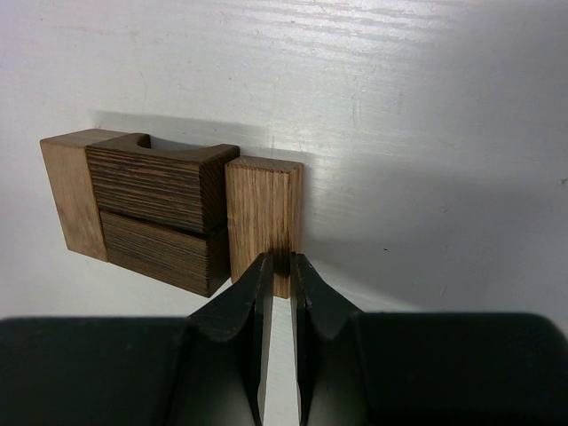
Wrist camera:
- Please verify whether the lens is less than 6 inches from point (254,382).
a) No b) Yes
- b
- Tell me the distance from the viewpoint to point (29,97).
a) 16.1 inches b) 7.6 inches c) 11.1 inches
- b
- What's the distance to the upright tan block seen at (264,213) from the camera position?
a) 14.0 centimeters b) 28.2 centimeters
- a
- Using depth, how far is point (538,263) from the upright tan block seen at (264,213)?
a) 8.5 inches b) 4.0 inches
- b
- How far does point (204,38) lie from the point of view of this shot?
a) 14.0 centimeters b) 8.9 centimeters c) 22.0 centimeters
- a
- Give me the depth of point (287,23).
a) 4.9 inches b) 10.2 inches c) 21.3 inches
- a
